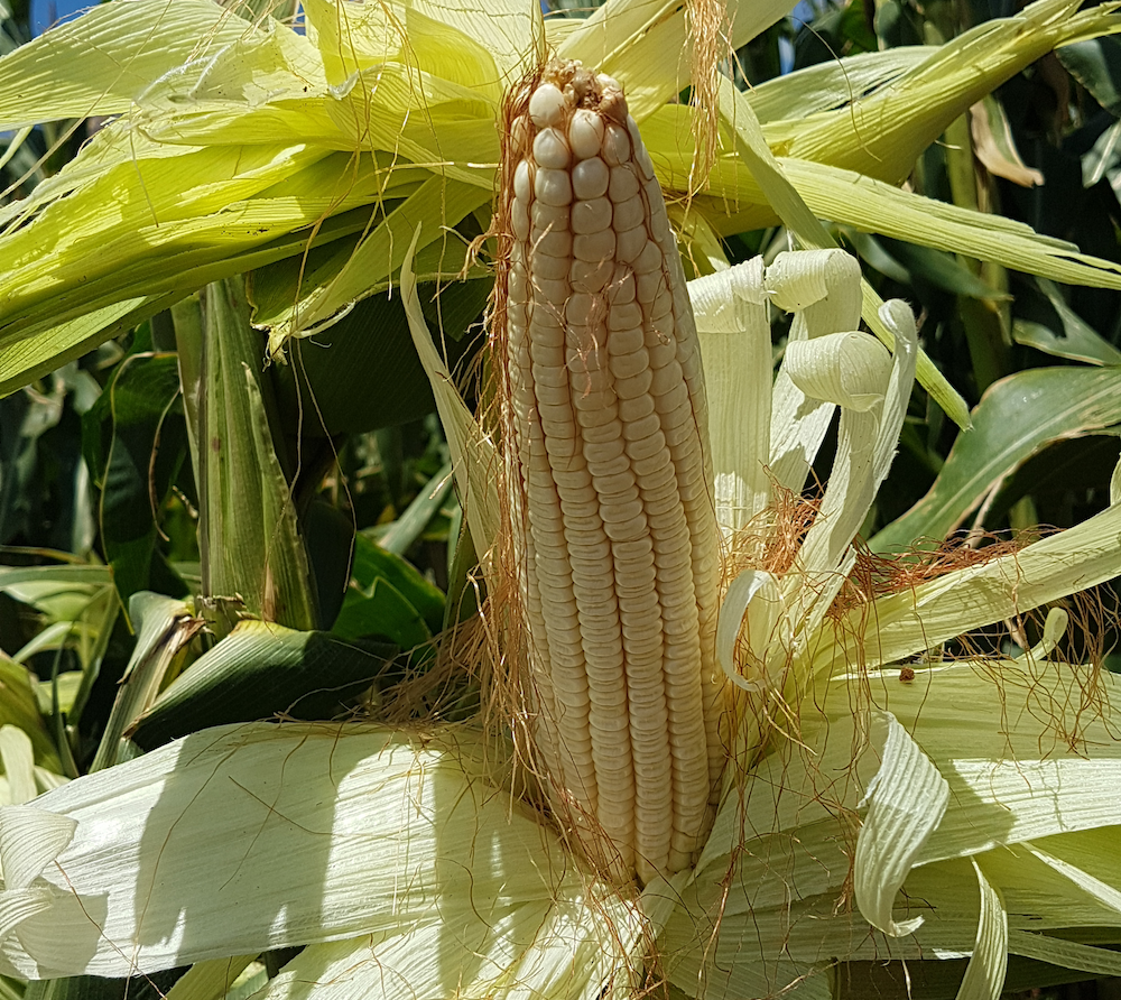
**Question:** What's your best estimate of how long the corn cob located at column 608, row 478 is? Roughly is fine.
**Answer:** Roughly 0.19 metres

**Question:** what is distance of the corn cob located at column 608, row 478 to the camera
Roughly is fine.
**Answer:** Roughly 0.38 metres

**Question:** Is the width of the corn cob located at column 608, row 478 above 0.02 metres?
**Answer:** Yes

